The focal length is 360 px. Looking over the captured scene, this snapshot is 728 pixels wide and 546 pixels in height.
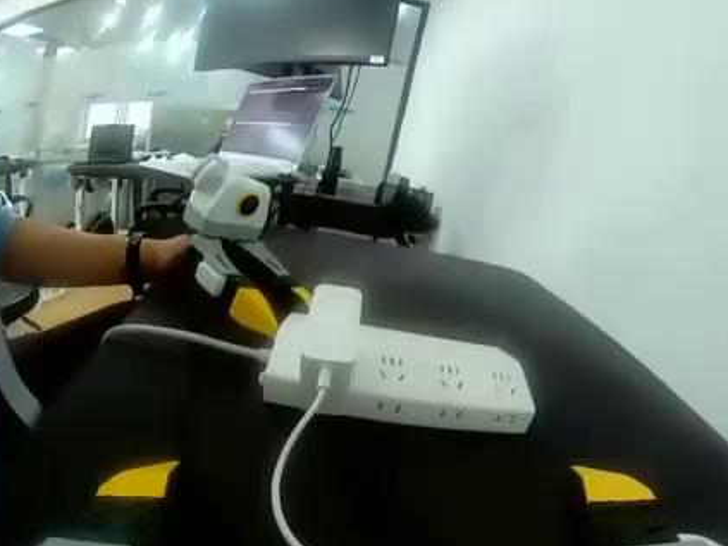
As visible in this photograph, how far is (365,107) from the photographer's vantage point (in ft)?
8.879

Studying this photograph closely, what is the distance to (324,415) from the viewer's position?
0.232m

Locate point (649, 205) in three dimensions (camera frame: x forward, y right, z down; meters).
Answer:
(0.479, 0.488, -0.130)

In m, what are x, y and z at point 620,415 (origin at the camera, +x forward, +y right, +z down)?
(0.287, 0.266, 0.142)

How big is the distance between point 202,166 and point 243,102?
752 millimetres

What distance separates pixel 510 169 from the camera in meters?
1.002

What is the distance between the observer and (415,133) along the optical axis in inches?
87.36

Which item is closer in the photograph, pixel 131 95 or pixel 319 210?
pixel 319 210

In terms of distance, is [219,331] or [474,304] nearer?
[219,331]

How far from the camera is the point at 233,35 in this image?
77.8 cm

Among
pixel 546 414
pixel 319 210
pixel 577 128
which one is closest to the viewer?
pixel 546 414

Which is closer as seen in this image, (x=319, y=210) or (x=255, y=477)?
(x=255, y=477)

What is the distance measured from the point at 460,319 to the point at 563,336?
0.583 feet

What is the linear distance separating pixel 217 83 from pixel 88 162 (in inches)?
49.88

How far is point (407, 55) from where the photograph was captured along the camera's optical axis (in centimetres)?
255.4

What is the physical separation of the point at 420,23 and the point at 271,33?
7.692 ft

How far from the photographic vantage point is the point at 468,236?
1.236m

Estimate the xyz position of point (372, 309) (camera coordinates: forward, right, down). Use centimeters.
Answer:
(43.3, 1.0, 4.3)

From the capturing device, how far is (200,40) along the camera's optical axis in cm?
83.3

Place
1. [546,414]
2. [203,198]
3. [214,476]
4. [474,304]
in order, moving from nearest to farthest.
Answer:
[214,476]
[546,414]
[203,198]
[474,304]

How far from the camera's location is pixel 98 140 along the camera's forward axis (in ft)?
6.854

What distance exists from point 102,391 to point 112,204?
3.197 meters

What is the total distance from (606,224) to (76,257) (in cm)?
84.7
